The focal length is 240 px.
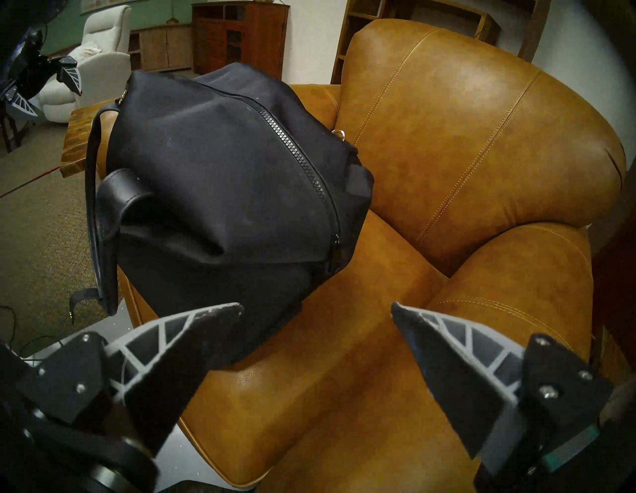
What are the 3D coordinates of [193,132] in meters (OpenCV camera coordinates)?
(-0.102, -0.092, 0.192)

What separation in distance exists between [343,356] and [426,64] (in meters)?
0.643

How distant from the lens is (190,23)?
267.3cm

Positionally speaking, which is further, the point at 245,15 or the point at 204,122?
the point at 245,15

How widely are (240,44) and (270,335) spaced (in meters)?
2.906

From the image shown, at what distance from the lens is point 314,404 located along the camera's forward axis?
0.961 ft

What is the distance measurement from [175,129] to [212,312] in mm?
178

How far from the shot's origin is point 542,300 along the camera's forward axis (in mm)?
268

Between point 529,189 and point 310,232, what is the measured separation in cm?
48.7

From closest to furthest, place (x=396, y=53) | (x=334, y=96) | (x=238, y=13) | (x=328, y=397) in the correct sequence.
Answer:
(x=328, y=397)
(x=396, y=53)
(x=334, y=96)
(x=238, y=13)

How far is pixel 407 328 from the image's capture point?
0.098 metres

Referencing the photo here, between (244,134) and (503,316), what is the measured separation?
1.131ft

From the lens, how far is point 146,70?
2.748 m

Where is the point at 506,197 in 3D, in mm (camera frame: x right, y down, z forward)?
(385, -86, 439)

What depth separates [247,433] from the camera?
0.866 ft

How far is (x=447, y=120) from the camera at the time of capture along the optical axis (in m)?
0.479

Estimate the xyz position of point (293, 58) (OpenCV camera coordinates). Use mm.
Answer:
(-214, -1811, 2217)

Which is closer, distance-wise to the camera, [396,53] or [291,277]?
[291,277]

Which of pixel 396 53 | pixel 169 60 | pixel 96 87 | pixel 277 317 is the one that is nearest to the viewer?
pixel 277 317

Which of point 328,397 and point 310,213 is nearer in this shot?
point 310,213

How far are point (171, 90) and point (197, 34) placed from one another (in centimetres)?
368.0

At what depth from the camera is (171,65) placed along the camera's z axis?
114.95 inches

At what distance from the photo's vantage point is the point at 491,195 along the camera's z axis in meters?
0.451
